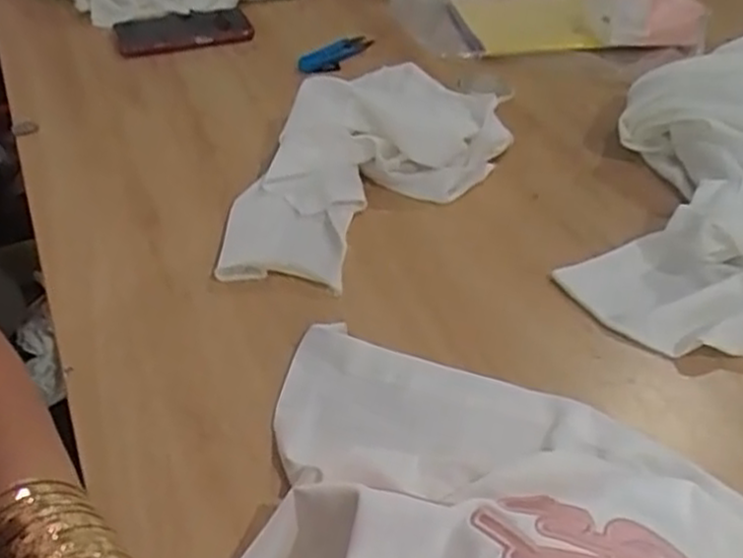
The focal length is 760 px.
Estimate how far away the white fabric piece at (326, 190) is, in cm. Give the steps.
Edges: (217, 278), (458, 92)
Real span ≈ 27.6 cm
Span in pixels = √((458 − 217)² + (278 − 92)²) = 304 px
Distance from the camera = focal length × real span ÷ span in pixels = 760 × 27.6 ÷ 304 = 69.0 cm
